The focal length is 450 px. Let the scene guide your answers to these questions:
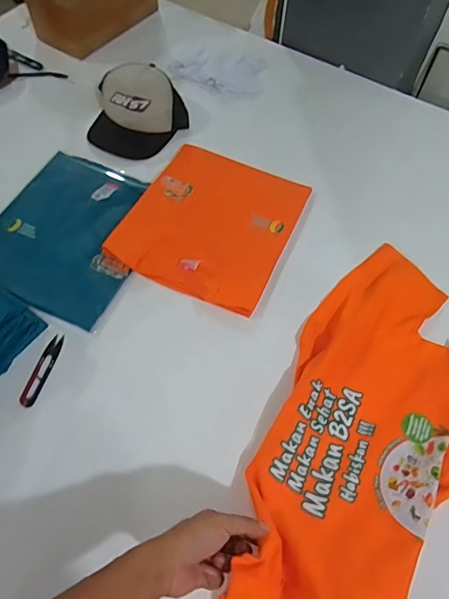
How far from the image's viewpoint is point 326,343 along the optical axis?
723 mm

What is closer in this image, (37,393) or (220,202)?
(37,393)

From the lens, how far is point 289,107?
1019 mm

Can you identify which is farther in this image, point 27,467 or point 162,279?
point 162,279

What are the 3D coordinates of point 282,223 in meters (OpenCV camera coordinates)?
(0.108, -0.140, 0.830)

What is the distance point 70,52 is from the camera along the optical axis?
1.056m

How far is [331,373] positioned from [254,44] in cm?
84.1

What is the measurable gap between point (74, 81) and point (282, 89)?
47.5 centimetres

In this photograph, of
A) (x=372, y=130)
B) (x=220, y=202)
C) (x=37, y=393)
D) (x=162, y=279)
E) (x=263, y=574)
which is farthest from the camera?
(x=372, y=130)

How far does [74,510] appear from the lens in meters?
0.619

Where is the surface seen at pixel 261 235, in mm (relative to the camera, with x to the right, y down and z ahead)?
(69, -118, 830)

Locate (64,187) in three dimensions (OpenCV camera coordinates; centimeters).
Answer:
(-31.0, -21.7, 86.9)

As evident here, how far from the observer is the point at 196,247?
804 millimetres

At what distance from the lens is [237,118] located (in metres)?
1.001

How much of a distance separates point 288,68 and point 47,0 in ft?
1.825

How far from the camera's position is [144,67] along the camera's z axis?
0.916 meters

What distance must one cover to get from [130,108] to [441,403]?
793mm

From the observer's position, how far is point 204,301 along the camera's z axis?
2.492 ft

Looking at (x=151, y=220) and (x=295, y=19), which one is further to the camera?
(x=295, y=19)

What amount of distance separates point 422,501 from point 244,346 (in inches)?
12.85

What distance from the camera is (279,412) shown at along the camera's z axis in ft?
2.145

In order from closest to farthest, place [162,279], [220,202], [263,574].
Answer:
1. [263,574]
2. [162,279]
3. [220,202]

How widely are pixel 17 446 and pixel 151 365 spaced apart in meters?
0.220
